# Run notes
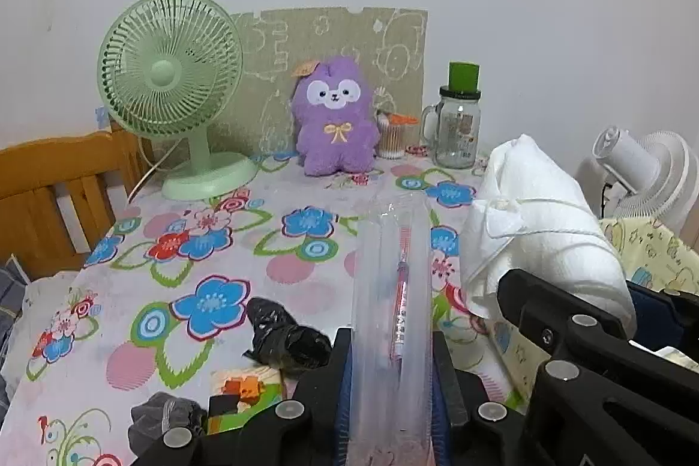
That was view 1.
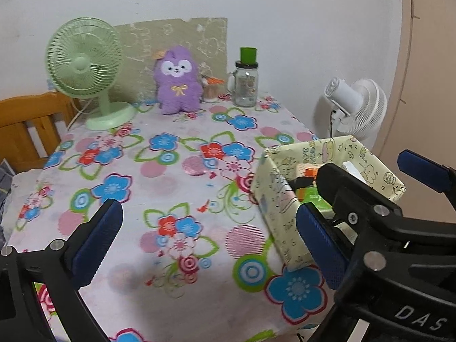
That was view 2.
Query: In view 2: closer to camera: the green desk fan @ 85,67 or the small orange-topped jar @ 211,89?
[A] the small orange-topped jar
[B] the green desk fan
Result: [B]
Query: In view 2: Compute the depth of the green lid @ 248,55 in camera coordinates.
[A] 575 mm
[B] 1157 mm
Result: [A]
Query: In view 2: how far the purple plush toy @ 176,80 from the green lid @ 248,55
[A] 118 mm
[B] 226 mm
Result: [B]
